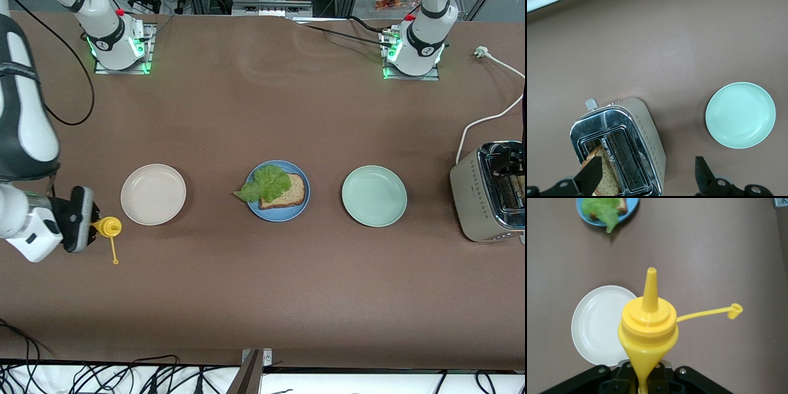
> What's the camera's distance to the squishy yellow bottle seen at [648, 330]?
94 millimeters
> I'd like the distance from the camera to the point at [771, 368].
342 millimeters
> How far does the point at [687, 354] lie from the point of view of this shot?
374 millimeters
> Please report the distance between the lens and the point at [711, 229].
411 millimeters
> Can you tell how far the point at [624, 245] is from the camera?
444 millimeters
